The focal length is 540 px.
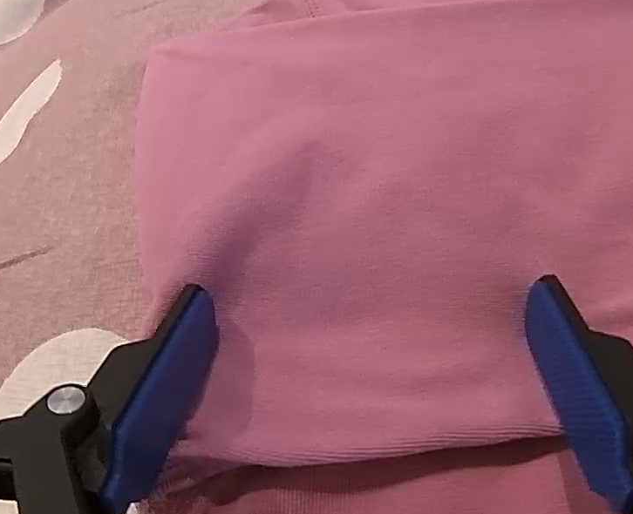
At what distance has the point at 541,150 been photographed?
0.397 ft

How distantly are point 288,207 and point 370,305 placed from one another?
1.25 inches

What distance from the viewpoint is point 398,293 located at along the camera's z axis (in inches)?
4.49

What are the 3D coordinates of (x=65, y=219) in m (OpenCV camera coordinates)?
(-0.084, -0.009, 0.166)

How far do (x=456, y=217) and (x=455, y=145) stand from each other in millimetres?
21

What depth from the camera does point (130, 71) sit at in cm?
20.1

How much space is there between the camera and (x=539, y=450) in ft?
0.299

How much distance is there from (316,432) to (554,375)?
46mm

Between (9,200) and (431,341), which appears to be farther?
(9,200)

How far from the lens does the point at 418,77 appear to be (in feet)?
0.461

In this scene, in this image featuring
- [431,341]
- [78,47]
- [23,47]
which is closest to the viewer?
[431,341]

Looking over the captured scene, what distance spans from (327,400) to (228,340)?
0.026 metres

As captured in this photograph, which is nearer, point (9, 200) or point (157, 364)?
point (157, 364)

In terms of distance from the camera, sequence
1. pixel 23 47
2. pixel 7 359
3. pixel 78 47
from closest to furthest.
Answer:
1. pixel 7 359
2. pixel 78 47
3. pixel 23 47

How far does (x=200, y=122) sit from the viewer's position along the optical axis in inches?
5.88

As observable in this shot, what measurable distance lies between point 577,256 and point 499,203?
0.022 metres

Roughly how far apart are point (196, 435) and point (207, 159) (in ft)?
0.238

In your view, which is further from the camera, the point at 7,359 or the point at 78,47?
the point at 78,47

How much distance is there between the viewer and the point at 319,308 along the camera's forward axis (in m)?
0.116

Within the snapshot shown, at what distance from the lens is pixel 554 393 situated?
9.1 cm

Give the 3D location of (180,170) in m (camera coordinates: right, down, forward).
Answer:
(-0.037, -0.023, 0.142)

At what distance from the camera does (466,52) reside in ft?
0.464

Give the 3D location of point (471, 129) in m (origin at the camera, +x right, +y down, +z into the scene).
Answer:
(0.039, -0.032, 0.128)
